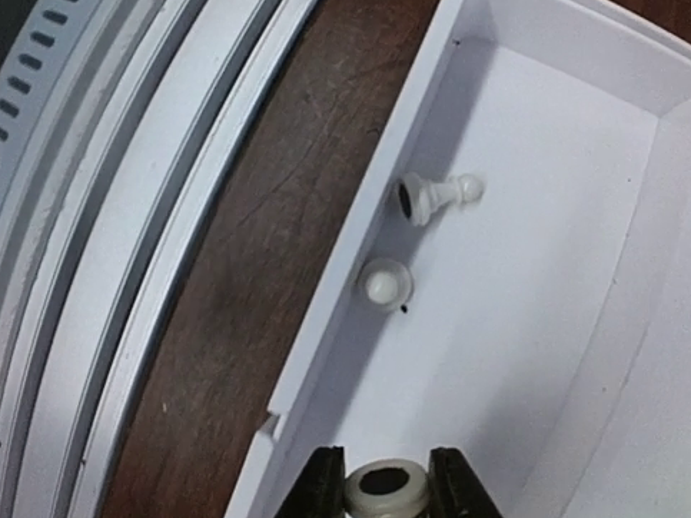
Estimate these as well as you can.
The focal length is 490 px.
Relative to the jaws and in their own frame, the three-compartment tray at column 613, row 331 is 68 mm to the right, 1 mm up and 45 mm forward.
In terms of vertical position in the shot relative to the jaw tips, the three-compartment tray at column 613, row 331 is further up.
